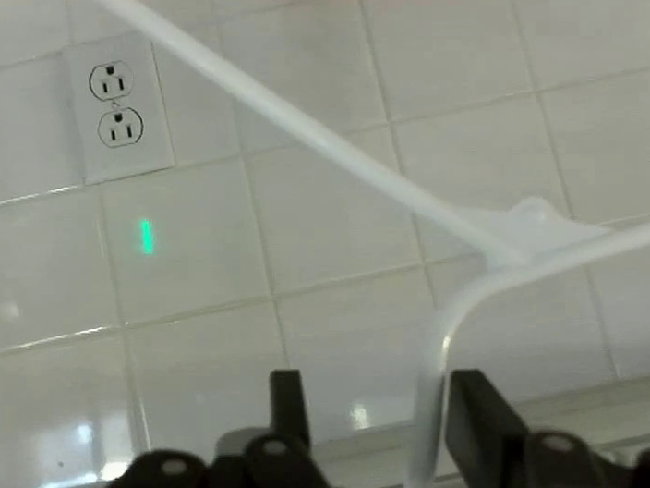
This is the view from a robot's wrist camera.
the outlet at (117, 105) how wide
7.1cm, roughly.

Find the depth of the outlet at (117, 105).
It's about 55.3cm away.

